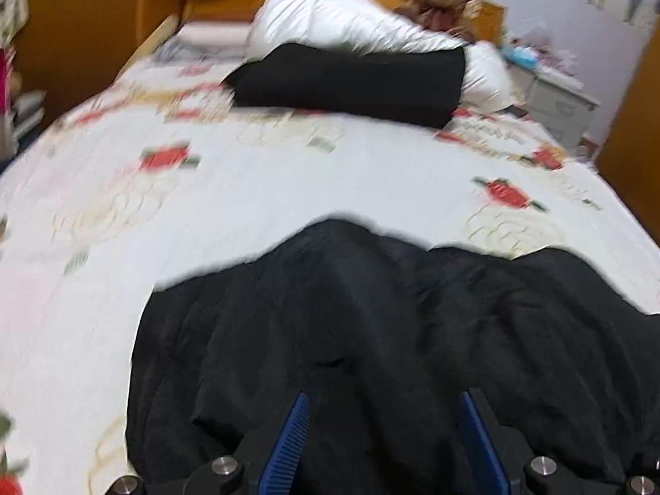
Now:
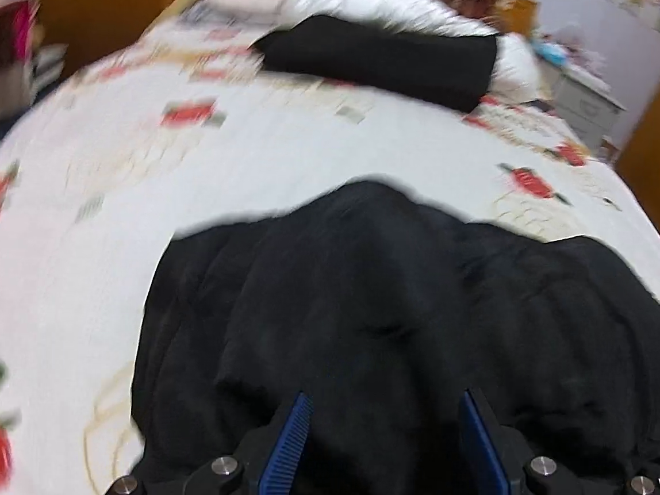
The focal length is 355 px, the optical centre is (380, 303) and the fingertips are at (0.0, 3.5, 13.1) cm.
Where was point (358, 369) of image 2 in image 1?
[315, 402]
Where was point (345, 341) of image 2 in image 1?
[302, 376]
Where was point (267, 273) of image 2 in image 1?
[233, 325]
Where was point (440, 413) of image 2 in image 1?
[387, 438]
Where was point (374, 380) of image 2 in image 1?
[329, 411]
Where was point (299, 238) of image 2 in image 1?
[259, 284]
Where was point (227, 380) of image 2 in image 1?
[201, 419]
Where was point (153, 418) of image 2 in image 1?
[145, 464]
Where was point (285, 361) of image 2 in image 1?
[249, 399]
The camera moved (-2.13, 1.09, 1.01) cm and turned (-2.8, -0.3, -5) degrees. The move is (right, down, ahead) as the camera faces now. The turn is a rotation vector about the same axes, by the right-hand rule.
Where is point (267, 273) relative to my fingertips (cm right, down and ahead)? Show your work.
Same point in image 1: (233, 325)
Lens distortion: too large to triangulate
Estimated depth ≈ 17.5 cm
Right of the camera ≈ -5.8 cm
Down from the camera ≈ -1.6 cm
From the fingertips = (right, down, depth) − fingertips = (-5.8, -1.6, 17.5) − (0.0, 3.5, 13.1) = (-5.8, -5.1, 4.4) cm
Between the fingers? no
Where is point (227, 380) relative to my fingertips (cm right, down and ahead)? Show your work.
Same point in image 1: (201, 419)
Lens distortion: too large to triangulate
Estimated depth ≈ 14.4 cm
Right of the camera ≈ -6.8 cm
Down from the camera ≈ 3.4 cm
From the fingertips = (right, down, depth) − fingertips = (-6.8, 3.4, 14.4) − (0.0, 3.5, 13.1) = (-6.8, -0.1, 1.3) cm
Between the fingers? no
